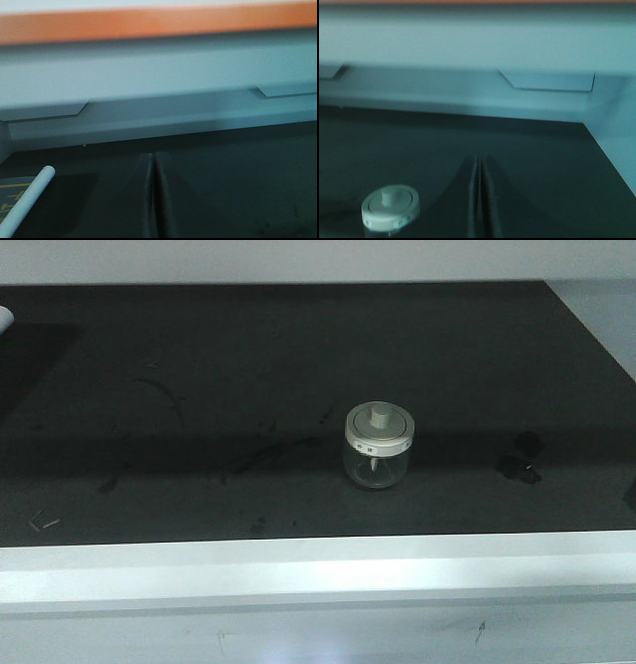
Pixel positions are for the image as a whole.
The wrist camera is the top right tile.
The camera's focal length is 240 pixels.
**Question:** In which lateral direction, left or right, does the glassware near (390, 208) sit relative to the gripper?
**Answer:** left

**Question:** How far is the glassware near (390, 208) from where the picture was taken (m)?
**Answer:** approx. 0.346 m

